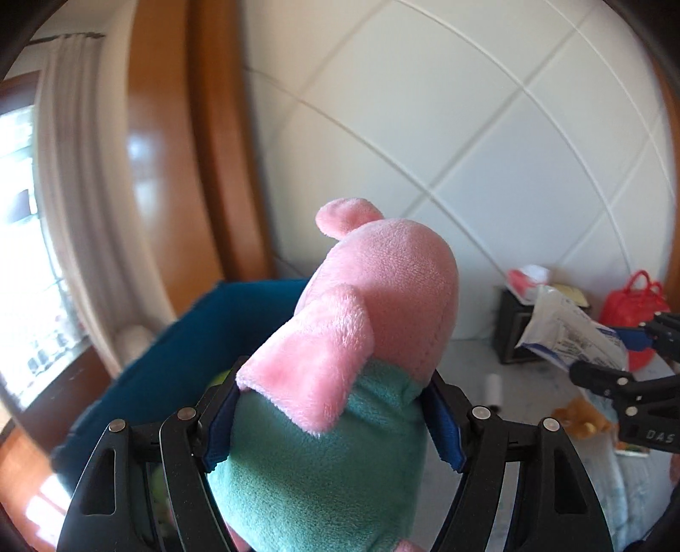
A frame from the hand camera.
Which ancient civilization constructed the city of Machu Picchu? The Inca civilization constructed Machu Picchu in the fifteenth century.
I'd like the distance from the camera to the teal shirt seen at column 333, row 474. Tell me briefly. Estimated at 0.066 m.
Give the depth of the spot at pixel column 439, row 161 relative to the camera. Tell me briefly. 0.549 m or so.
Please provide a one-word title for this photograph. Plushie
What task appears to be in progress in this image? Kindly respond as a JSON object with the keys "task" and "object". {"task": "holding or moving an item with a gripper", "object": "pink and teal stuffed toy"}
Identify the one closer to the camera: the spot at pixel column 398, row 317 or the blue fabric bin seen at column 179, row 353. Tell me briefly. The spot at pixel column 398, row 317 is in front.
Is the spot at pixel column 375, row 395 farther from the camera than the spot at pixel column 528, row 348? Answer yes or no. No
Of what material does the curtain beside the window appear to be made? Woven fabric
